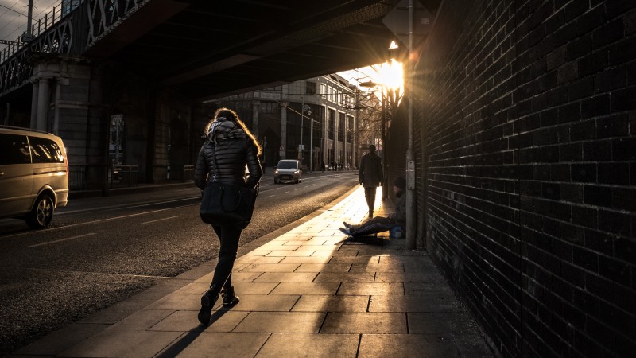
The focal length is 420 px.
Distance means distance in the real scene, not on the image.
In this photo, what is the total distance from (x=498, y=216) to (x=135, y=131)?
81.4 feet

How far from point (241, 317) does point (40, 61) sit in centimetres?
2201

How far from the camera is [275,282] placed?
15.6 ft

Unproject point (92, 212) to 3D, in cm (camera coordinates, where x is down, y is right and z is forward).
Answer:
(101, -674, 1243)

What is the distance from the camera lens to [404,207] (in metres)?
7.87

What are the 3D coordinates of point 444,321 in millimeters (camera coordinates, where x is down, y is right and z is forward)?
(1172, 1035, 3412)

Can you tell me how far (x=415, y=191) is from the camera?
6.88 meters

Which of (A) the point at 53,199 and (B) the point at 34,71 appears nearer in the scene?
(A) the point at 53,199

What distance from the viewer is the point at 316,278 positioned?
4.96 meters

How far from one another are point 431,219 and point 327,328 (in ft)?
10.1

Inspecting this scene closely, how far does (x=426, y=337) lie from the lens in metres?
3.10

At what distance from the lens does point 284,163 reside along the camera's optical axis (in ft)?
108

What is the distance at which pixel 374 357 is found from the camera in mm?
2779

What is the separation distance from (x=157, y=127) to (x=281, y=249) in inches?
834

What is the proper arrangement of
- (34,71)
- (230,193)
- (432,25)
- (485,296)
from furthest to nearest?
(34,71) > (432,25) > (230,193) > (485,296)

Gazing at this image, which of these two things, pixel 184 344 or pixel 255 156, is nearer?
pixel 184 344

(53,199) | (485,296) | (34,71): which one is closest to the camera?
(485,296)

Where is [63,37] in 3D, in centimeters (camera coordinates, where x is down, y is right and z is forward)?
(-770, -1391, 2269)

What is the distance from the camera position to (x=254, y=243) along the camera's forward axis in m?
7.49

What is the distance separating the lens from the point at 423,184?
661 centimetres

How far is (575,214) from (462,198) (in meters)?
2.10

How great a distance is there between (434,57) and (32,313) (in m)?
5.25

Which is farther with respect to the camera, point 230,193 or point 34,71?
point 34,71
